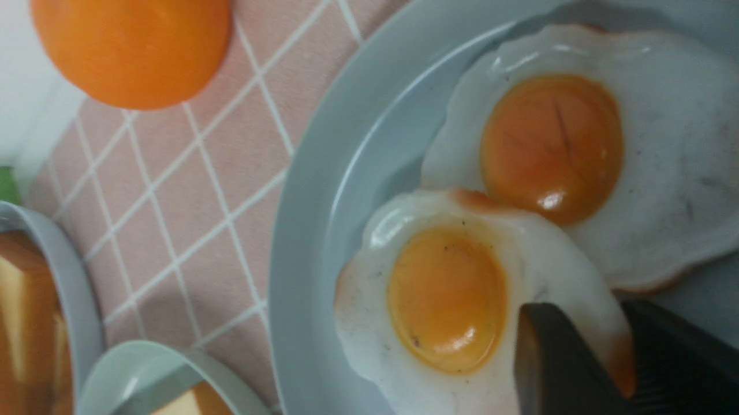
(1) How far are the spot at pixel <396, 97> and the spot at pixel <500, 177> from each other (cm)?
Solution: approximately 4.5 centimeters
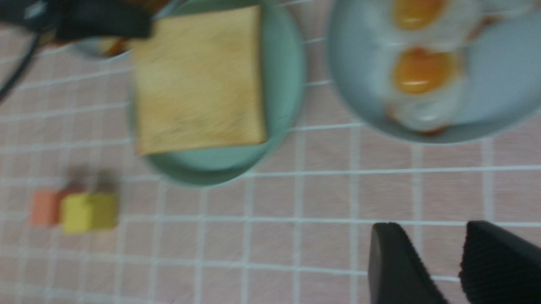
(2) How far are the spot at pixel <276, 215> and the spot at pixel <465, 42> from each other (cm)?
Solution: approximately 20.2 centimeters
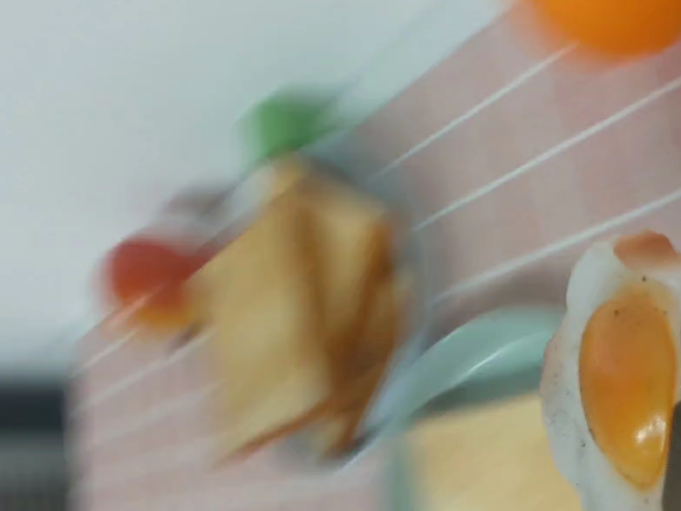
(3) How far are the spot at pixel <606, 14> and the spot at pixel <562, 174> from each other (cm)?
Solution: approximately 7.5 centimeters
